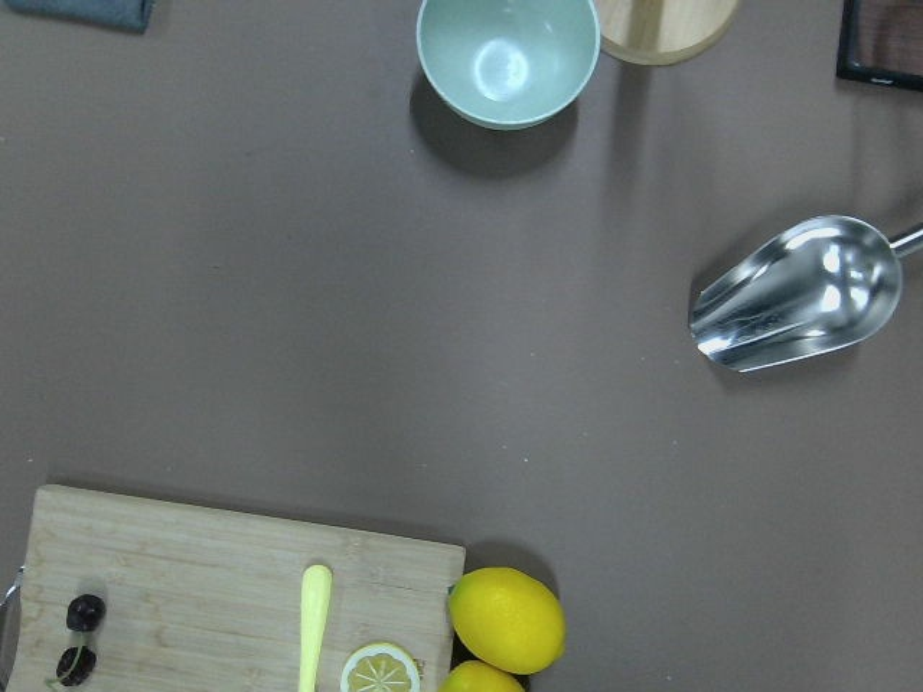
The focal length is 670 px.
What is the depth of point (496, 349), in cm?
52.8
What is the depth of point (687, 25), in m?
0.535
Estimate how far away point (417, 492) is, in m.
0.521
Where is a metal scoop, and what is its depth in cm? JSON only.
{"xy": [818, 289], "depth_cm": 50.5}
